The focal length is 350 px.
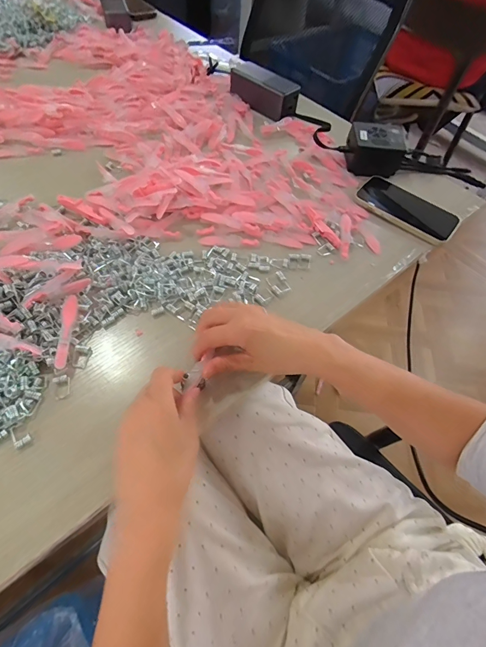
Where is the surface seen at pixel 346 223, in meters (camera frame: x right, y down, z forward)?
(0.140, -0.135, 0.479)

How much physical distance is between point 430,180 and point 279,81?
0.298 m

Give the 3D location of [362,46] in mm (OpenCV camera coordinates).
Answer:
(565, -1306, 1666)

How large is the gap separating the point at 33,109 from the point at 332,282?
1.686 ft

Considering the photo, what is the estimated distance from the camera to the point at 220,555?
1.165ft

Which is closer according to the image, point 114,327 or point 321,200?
point 114,327

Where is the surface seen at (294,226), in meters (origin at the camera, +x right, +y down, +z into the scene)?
(0.069, -0.129, 0.471)

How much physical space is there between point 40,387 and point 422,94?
151.9 centimetres

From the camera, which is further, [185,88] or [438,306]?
[438,306]

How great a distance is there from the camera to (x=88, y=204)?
18.56 inches

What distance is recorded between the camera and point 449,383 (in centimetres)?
119.2

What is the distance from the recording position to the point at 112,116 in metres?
0.565

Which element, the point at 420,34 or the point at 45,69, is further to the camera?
the point at 420,34

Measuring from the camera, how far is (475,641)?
197 millimetres

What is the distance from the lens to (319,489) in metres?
0.401

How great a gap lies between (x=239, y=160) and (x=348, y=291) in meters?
0.271

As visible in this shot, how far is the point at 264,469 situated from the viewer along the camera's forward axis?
1.304 ft

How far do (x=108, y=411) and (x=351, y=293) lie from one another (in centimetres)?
30.3

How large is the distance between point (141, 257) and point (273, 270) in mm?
163

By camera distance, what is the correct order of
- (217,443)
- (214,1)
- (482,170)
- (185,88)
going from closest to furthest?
(217,443)
(185,88)
(482,170)
(214,1)

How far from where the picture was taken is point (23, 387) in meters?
0.335

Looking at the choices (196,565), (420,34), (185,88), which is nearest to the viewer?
(196,565)

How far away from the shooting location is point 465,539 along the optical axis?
1.802ft
